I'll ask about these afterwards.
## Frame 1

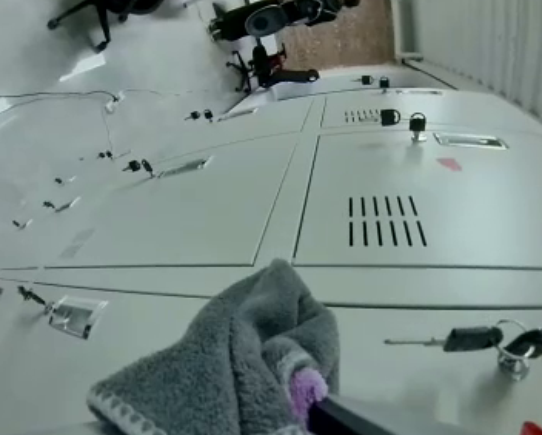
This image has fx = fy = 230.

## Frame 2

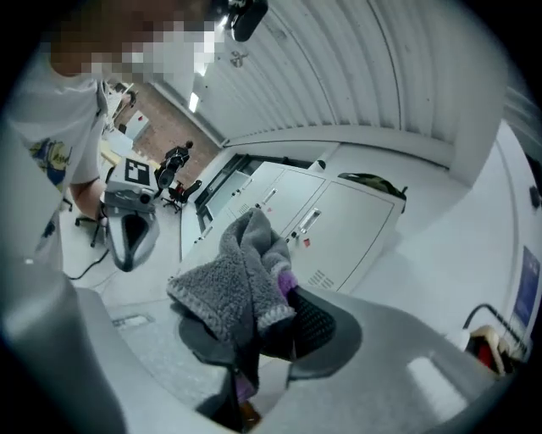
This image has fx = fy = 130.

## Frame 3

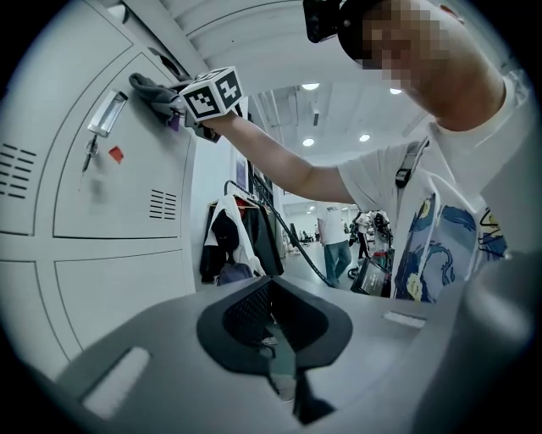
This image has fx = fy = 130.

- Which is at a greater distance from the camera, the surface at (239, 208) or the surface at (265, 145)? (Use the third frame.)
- The surface at (239, 208).
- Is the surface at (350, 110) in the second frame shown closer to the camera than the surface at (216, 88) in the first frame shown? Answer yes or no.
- Yes.
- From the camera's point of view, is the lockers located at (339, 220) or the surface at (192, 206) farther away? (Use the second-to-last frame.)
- The surface at (192, 206).
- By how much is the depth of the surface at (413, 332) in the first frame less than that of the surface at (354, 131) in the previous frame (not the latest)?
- 100cm.
